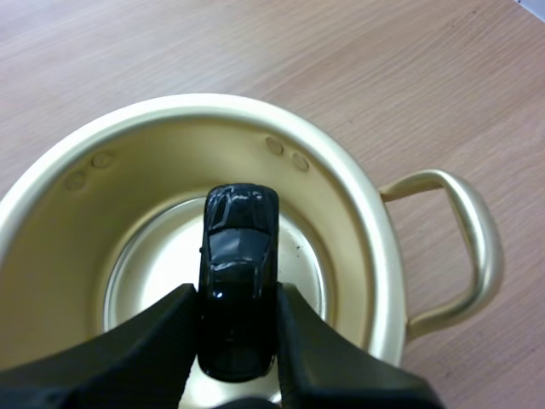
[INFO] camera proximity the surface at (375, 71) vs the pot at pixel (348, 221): The pot at pixel (348, 221).
